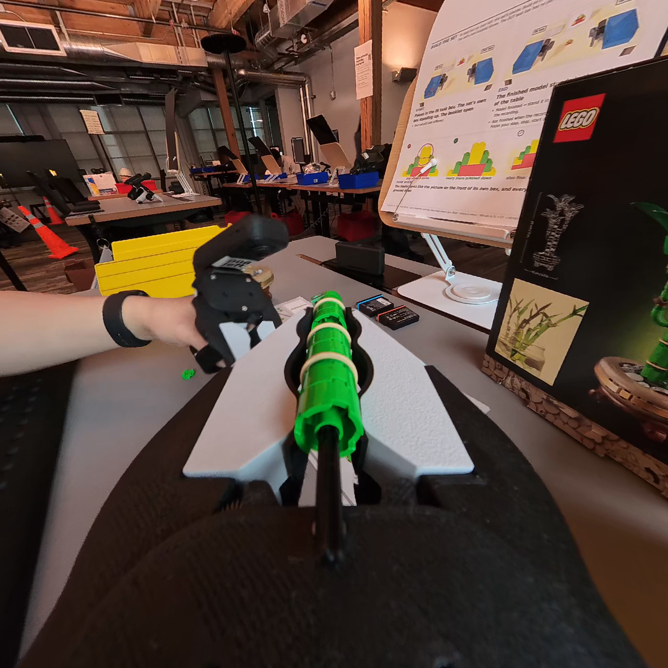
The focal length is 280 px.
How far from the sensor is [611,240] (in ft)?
0.640

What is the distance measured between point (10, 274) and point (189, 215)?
159.5 centimetres

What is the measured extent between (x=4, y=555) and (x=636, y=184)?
482mm

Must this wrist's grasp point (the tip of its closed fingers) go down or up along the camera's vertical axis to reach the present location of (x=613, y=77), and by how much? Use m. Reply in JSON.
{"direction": "up", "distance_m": 0.147}

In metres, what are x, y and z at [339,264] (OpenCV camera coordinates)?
(0.012, -0.169, 0.684)

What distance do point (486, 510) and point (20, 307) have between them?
0.450 meters

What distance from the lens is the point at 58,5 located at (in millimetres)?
3965

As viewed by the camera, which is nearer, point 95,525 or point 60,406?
point 95,525

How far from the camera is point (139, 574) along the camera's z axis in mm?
45

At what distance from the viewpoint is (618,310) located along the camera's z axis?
0.660ft

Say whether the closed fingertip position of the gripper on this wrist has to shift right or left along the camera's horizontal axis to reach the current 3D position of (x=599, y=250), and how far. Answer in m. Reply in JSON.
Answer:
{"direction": "right", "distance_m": 0.193}

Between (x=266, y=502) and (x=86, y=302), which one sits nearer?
(x=266, y=502)

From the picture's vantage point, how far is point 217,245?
0.262 metres

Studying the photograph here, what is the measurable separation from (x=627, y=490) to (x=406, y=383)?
0.256 meters

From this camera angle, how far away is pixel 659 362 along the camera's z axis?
0.189 metres

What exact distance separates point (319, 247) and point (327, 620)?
0.885 meters

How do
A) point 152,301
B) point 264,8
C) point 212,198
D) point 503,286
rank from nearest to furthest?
point 503,286 < point 152,301 < point 212,198 < point 264,8

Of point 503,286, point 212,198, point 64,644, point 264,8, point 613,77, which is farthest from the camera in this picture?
point 264,8

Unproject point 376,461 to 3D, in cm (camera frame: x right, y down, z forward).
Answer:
(1.1, 3.2, 7.1)

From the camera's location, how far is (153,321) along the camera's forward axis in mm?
309

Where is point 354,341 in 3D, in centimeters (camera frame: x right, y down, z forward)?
(0.8, 0.3, 11.6)

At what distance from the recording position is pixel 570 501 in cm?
20.8

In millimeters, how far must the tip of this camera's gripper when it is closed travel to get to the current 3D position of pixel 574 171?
212

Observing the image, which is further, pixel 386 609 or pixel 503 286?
pixel 503 286

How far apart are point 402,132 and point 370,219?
3356mm

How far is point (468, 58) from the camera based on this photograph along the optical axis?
36.9 centimetres

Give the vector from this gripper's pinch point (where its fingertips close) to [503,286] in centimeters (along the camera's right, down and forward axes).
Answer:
(17.2, -3.4, 12.8)
